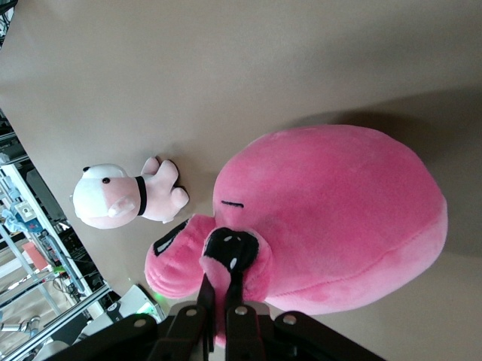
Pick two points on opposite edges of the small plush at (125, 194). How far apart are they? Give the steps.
Real size ~ 18.3 cm
Endpoints: (73, 202), (182, 186)
Apparent size = sqrt((182 - 73)**2 + (202 - 186)**2) = 110 px
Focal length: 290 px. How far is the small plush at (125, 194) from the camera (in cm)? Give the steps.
Distance = focal length * real size / apparent size = 290 * 18.3 / 110 = 48.2 cm
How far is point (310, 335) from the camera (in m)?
0.100
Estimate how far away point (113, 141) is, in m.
0.689
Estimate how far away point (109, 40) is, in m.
0.499
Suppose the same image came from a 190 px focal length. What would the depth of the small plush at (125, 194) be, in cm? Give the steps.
Distance = focal length * real size / apparent size = 190 * 18.3 / 110 = 31.6 cm
